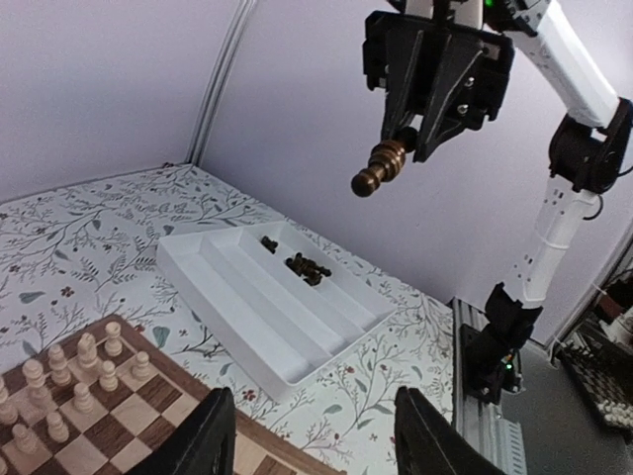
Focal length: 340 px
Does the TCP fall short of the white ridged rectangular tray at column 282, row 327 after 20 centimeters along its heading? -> yes
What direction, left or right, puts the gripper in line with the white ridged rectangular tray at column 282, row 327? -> Left, I think.
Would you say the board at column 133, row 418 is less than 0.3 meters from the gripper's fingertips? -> yes
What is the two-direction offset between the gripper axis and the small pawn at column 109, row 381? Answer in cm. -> To center the small pawn at column 109, row 381 on the tool axis, the gripper moves 16.7 centimeters to the left and 11.6 centimeters down.
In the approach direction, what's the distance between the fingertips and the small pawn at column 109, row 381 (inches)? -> The small pawn at column 109, row 381 is 3.4 inches ahead.
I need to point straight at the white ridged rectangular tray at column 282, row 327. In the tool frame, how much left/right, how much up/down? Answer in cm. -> Move 4.0 centimeters to the left and 19.1 centimeters down.
